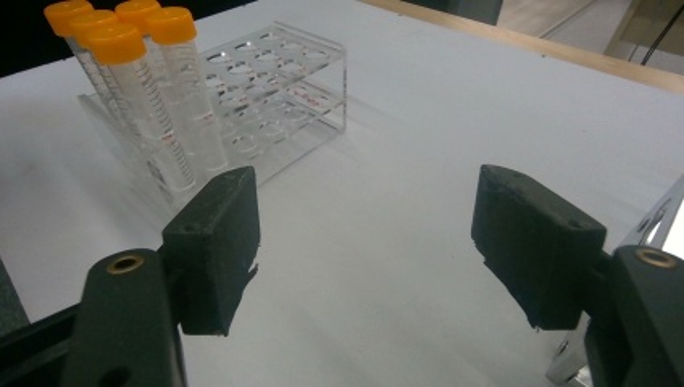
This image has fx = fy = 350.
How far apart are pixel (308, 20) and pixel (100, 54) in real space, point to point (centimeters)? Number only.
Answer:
38.2
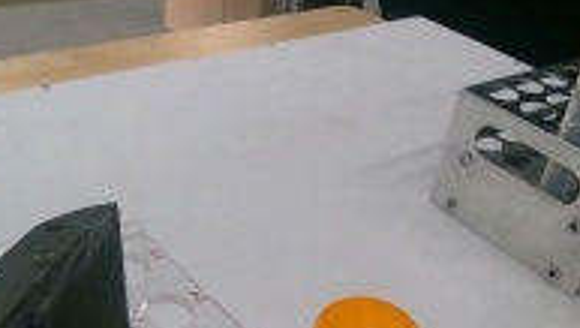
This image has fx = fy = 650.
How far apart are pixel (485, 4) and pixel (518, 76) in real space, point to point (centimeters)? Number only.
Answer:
106.1
